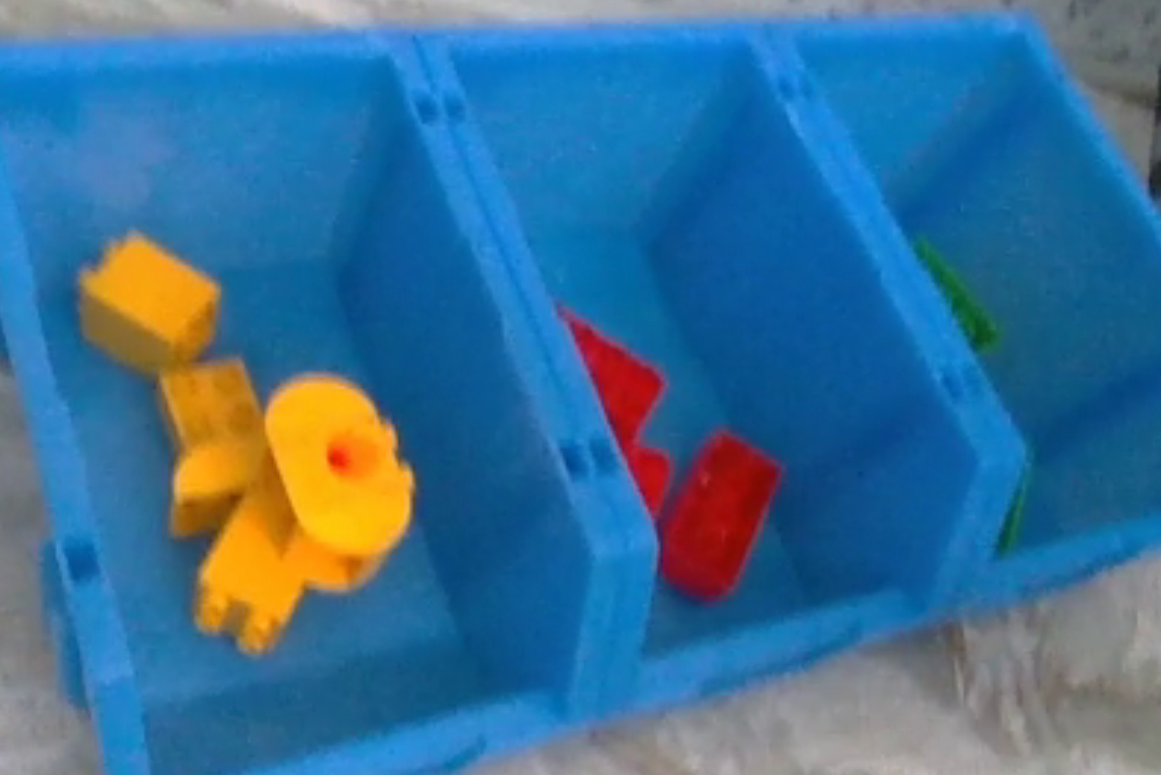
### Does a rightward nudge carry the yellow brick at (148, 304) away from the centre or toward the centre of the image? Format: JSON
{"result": "toward the centre"}

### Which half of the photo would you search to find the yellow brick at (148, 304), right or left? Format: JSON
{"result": "left"}

